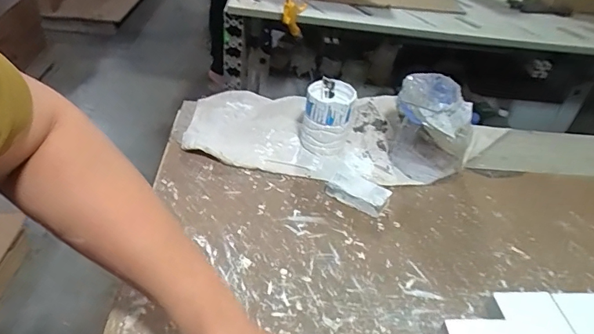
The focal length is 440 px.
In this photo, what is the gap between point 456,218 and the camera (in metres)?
0.540

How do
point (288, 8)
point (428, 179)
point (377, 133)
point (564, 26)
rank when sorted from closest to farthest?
point (428, 179) → point (377, 133) → point (288, 8) → point (564, 26)

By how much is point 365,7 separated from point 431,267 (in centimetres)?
96.8

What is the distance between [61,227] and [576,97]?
66.92 inches

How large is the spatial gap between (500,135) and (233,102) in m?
0.429

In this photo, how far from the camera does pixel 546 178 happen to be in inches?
24.42

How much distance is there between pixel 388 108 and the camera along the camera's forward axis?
0.692 metres

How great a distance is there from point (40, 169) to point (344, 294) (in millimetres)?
289

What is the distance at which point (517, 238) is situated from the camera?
0.518m

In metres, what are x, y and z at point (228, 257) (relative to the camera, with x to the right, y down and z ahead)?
(-0.072, 0.094, 0.454)

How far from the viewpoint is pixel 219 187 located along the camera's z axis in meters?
0.541

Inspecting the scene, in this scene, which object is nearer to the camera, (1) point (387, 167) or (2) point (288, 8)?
(1) point (387, 167)

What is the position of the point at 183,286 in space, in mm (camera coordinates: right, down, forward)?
(-78, 82, 299)

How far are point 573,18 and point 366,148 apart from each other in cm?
108.2

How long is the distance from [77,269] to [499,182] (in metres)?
1.398

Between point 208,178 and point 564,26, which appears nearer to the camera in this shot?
point 208,178

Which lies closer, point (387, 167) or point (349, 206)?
point (349, 206)

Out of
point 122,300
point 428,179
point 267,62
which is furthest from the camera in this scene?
point 267,62

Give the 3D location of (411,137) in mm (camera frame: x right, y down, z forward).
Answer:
(166, -42, 630)

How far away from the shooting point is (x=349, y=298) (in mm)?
430

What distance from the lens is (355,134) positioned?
2.200 feet

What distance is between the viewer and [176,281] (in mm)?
300

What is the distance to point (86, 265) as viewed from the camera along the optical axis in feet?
4.897
